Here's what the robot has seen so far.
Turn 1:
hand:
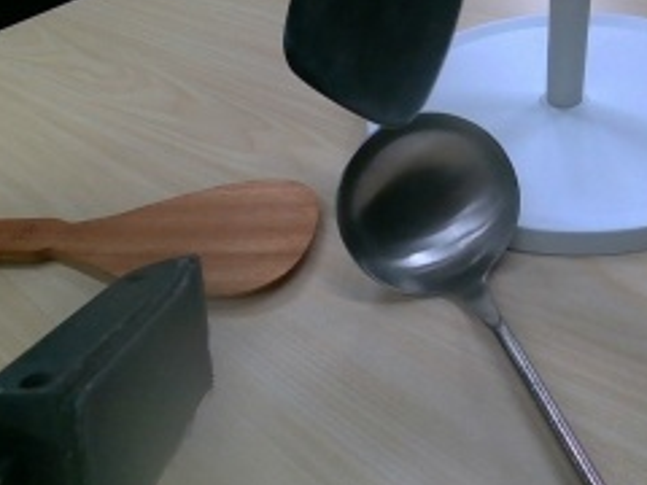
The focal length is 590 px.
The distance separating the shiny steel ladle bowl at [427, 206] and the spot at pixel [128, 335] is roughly 15.8 centimetres.
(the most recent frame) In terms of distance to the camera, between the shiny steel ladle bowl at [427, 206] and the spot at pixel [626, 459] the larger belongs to the shiny steel ladle bowl at [427, 206].
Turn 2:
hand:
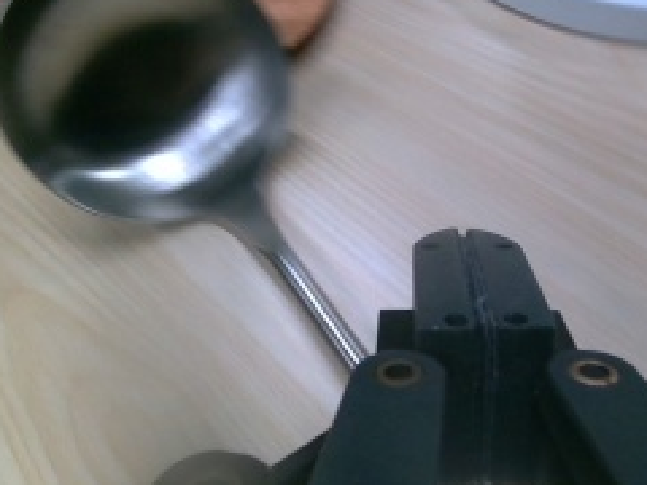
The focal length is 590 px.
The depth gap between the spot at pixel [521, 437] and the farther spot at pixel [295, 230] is 8.6 centimetres.
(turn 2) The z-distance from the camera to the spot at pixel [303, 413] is 13.4 centimetres.
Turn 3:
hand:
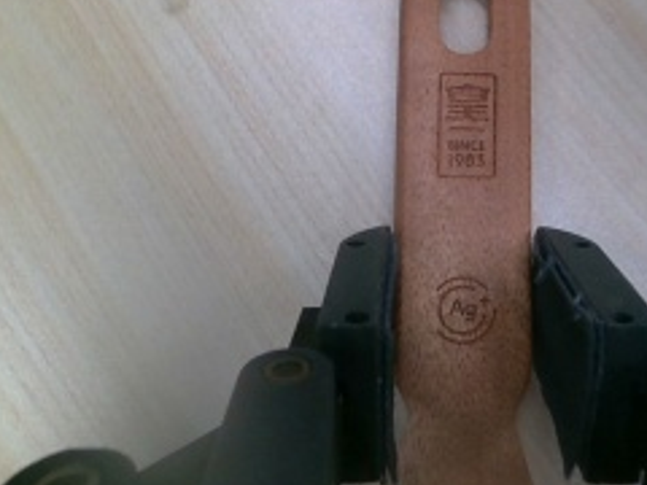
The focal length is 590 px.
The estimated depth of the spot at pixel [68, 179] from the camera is 12.7 centimetres.
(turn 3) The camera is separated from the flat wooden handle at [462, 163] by 9.0 centimetres.
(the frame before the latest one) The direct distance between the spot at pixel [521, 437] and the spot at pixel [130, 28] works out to 14.2 centimetres.
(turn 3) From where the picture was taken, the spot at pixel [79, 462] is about 6.3 centimetres away.
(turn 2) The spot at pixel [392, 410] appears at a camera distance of 6.2 centimetres.
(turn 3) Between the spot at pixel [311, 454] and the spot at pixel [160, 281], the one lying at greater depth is the spot at pixel [160, 281].
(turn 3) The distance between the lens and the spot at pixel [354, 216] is 11.6 centimetres.
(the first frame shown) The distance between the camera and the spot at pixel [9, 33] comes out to 56.3 centimetres.
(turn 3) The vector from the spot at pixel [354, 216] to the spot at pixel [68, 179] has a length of 5.9 centimetres.
